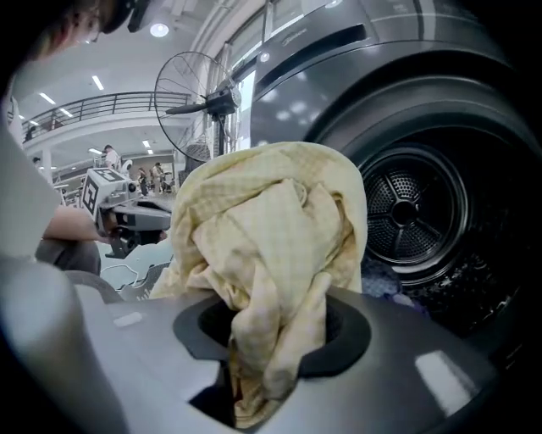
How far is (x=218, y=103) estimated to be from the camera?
0.53m

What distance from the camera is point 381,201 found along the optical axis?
0.37m

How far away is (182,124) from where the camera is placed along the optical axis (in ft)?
9.50

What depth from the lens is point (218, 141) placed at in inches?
26.58

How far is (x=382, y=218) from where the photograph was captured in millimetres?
387

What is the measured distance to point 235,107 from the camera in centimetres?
59.0

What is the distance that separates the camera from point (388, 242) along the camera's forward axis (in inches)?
15.79

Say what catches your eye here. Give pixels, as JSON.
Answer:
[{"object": "washing machine", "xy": [407, 212]}]

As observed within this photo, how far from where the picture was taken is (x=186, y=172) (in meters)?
2.64
